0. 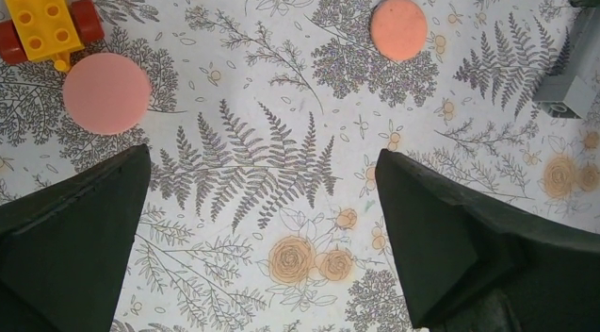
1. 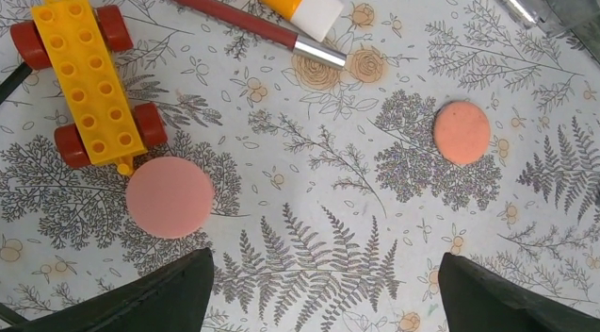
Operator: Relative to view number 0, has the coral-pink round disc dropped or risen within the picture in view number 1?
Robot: dropped
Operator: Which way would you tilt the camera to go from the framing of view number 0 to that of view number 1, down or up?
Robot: up
